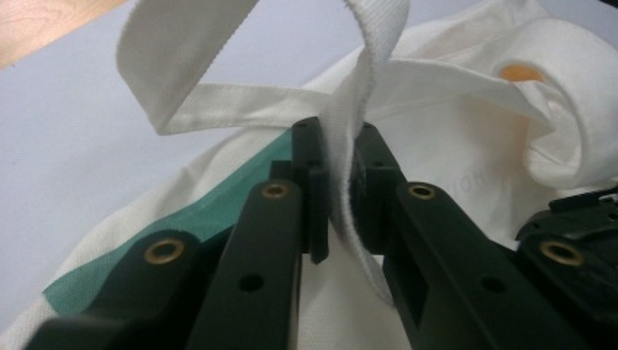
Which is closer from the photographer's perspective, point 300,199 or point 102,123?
point 300,199

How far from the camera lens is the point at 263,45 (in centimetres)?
23.7

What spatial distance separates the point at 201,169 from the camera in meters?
0.186

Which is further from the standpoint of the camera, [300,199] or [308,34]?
[308,34]

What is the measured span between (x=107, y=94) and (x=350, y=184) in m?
0.195

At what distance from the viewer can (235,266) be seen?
5.7 cm

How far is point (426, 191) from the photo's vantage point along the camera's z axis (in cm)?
8.1

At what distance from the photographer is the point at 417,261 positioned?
0.066 m

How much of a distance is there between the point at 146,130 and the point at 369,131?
0.154 m

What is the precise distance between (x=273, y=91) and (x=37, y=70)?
0.543ft

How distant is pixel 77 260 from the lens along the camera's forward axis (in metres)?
0.159

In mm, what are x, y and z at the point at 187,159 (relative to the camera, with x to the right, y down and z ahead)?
(-74, -9, 191)

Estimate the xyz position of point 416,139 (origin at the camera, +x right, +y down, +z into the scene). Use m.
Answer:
(0.067, -0.023, 0.199)

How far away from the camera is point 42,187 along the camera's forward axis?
0.583 ft

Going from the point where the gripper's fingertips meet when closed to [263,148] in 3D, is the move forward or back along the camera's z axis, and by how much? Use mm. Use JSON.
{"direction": "forward", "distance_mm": 86}

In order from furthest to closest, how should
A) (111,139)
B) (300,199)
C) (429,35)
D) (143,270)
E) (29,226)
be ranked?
1. (429,35)
2. (111,139)
3. (29,226)
4. (300,199)
5. (143,270)

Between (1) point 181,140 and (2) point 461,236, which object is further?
(1) point 181,140

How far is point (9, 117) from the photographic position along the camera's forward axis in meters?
0.196

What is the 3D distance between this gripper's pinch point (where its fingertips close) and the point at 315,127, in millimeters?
15

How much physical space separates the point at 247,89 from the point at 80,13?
0.197 meters

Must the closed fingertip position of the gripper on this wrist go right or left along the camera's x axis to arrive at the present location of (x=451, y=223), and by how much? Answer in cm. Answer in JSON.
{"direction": "right", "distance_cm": 2.6}

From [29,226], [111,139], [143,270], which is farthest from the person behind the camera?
[111,139]

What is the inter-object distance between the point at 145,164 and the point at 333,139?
137mm

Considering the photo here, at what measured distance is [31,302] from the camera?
0.495ft

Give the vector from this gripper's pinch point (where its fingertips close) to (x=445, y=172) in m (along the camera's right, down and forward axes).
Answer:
(0.080, 0.003, 0.088)

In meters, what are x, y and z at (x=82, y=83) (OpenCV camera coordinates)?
(-0.153, -0.062, 0.212)

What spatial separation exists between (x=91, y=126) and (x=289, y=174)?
6.63 inches
